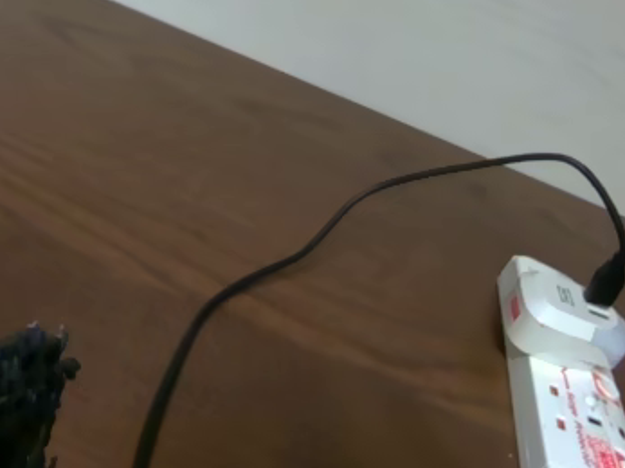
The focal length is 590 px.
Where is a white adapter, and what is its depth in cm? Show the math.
Position in the image: (568, 335)
Edge pixels: (511, 380), (611, 368)
Apparent size = sqrt((611 - 511)^2 + (380 - 368)^2) = 101 px
Real size ≈ 6.1 cm
Depth = focal length * real size / apparent size = 590 * 6.1 / 101 = 35.6 cm
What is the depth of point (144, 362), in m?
0.274
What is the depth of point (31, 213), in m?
0.329
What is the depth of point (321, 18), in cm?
59.2
